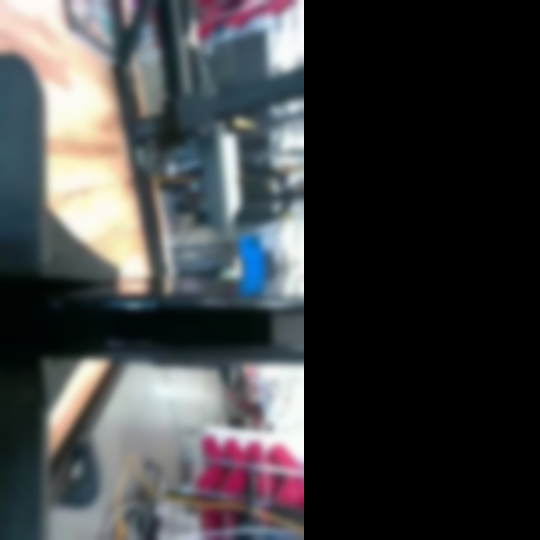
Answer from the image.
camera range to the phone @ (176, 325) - 5.9cm
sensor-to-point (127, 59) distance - 53.2cm
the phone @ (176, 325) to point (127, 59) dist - 63.5cm
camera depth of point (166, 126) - 54.4cm
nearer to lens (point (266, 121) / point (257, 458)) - Point (266, 121)
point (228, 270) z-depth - 235.9cm
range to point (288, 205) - 122.8cm
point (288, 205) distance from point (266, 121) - 45.9cm
